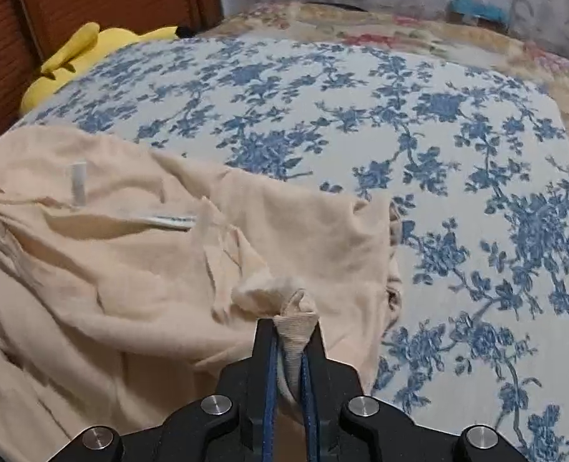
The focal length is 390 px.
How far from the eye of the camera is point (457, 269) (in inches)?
8.71

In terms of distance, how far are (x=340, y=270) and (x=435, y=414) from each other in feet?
0.31

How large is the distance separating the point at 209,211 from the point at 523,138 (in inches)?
11.44

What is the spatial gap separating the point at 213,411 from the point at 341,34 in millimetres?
1362

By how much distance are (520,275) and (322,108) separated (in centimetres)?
23.7

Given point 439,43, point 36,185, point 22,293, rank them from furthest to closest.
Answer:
point 439,43, point 36,185, point 22,293

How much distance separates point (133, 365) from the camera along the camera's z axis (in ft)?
0.66

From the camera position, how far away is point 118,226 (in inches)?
9.77

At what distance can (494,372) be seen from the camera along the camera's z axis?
174 millimetres

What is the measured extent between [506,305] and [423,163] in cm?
13.6

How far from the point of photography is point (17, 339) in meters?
0.21

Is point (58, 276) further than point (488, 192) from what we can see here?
No

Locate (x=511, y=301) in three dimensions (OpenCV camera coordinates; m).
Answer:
(0.136, 0.042, 0.201)

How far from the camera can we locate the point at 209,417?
0.07 metres

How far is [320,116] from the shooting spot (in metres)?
0.35

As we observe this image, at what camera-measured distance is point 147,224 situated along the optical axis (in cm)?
24.7

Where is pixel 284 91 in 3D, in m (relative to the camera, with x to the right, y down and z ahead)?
(0.000, -0.146, 0.387)

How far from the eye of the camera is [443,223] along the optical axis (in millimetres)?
247

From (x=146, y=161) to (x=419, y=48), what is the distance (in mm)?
1097

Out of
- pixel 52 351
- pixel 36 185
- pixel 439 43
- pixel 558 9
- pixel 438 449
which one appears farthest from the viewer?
pixel 558 9

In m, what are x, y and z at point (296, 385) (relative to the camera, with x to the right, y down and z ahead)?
(0.004, 0.046, 0.108)

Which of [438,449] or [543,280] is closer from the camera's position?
[438,449]

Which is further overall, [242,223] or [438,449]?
[242,223]
